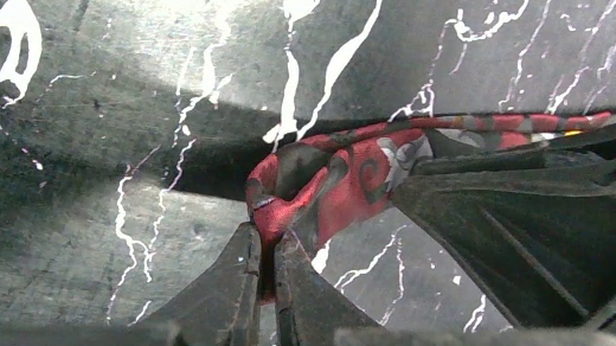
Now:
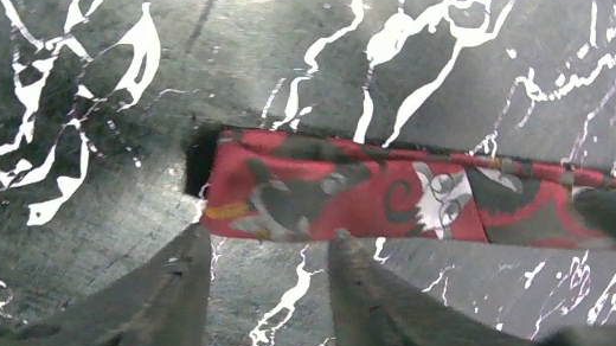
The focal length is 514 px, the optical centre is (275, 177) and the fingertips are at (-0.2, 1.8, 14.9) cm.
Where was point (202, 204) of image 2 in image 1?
[124, 200]
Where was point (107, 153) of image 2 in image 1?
out of view
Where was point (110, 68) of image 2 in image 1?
out of view
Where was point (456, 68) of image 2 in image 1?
[382, 16]
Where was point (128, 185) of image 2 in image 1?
[32, 192]
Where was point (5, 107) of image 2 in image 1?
out of view
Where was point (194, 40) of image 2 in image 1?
[82, 15]
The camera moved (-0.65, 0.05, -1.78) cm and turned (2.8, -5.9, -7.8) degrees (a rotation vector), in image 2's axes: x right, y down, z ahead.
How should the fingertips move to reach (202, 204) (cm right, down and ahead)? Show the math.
In image 1: (124, 200)
Lens distortion: small
Corrected for the turn = (124, 200) rotated by (-2.8, 5.9, 7.8) degrees = (176, 208)
Disparity in x = 176 - 202 = -26 px
Pixels from centre = 176 - 275 = -99 px
Depth = (focal length × move right - pixels from centre × move ahead) / disparity = (514 × (-0.65) - (-99) × (-1.78)) / (-26) = (-334.1 - 176.22) / (-26) = -510.32 / (-26) = 19.6 cm
Right of the camera = (x - centre x) × depth / focal length = (202 - 275) × 19.6 / 514 = -2.8 cm
Down from the camera = (y - centre y) × depth / focal length = (204 - 177) × 19.6 / 514 = 1.0 cm
Offset = (right, down, depth) - fingertips = (-2.8, 1.0, 19.6) - (-0.2, 1.8, 14.9) = (-2.6, -0.8, 4.7) cm
If I closed now, would that point be between the fingertips? no
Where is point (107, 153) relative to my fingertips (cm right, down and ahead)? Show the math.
In image 1: out of view, so can't triangulate
Depth by eye ≈ 16.9 cm
Right of the camera = (x - centre x) × depth / focal length = (107 - 275) × 16.9 / 514 = -5.5 cm
Down from the camera = (y - centre y) × depth / focal length = (153 - 177) × 16.9 / 514 = -0.8 cm
Offset = (right, down, depth) - fingertips = (-5.5, -0.8, 16.9) - (-0.2, 1.8, 14.9) = (-5.3, -2.6, 2.0) cm
If I closed now, would that point be between the fingertips? no
